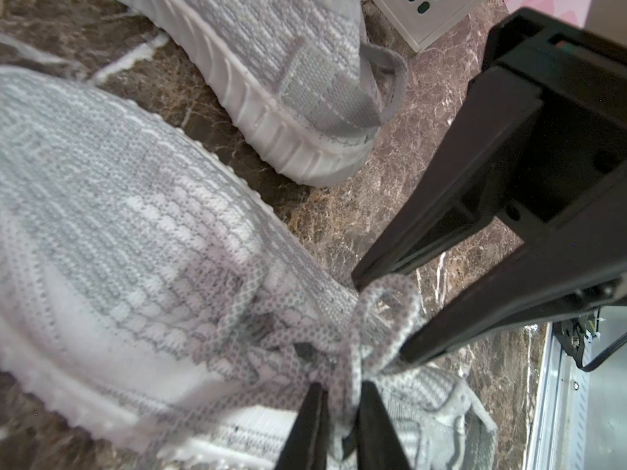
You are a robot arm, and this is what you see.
How should I move — left/right, up/down — so the gripper aims at the shoe located at column 134, row 286? Tell me briefly.

It needs 6.8 cm left and 2.9 cm up.

What three-part shift, in the hand's frame, reaches the ribbed sole located at column 301, row 157? Tell me briefly.

Travel 2.0 cm left, 5.2 cm up and 8.1 cm forward.

find the forward offset of the shoe located at column 134, row 286 from the fingertips along the gripper's axis
Tell me briefly.

About 1.6 cm, forward only.

